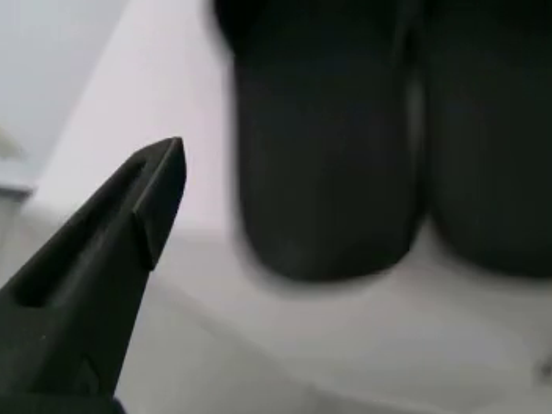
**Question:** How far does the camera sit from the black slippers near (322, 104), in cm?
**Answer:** 21.5

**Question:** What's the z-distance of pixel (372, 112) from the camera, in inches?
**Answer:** 8.2

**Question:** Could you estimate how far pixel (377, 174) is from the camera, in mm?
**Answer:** 202

